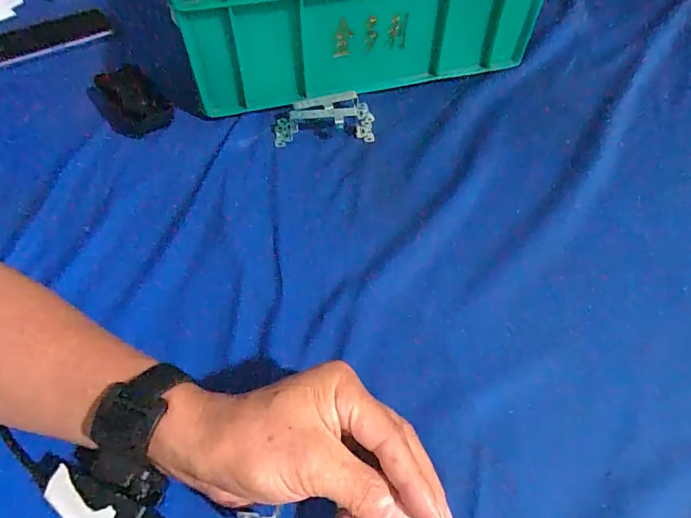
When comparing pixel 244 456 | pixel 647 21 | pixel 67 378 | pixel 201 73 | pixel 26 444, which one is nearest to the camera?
pixel 244 456

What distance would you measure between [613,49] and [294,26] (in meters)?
0.425

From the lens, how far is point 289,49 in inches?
19.12

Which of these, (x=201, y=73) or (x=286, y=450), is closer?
(x=286, y=450)

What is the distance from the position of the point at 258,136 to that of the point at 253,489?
0.368 meters

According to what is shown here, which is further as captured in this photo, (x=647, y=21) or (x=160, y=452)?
(x=647, y=21)

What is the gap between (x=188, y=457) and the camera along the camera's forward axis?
0.802 ft

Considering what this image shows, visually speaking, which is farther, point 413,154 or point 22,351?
point 413,154

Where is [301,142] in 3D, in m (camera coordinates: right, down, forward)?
(-0.048, -0.127, 0.494)

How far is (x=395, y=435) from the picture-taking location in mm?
238

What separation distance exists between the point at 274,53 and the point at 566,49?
38.0cm

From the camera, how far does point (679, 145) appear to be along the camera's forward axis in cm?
49.5

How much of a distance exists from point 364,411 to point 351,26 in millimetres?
392

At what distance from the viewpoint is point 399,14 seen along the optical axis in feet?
1.557

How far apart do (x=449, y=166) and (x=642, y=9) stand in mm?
435

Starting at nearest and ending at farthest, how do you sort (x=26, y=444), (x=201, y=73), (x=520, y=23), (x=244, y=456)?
(x=244, y=456)
(x=26, y=444)
(x=201, y=73)
(x=520, y=23)

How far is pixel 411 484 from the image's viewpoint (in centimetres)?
23.0

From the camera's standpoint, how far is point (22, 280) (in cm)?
31.1

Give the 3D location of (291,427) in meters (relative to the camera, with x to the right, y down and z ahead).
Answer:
(-0.027, 0.086, 0.237)

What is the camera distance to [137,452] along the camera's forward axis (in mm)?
253

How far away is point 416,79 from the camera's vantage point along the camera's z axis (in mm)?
546

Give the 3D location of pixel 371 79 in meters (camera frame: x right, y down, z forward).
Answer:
(0.031, -0.214, 0.539)

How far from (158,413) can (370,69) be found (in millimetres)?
429
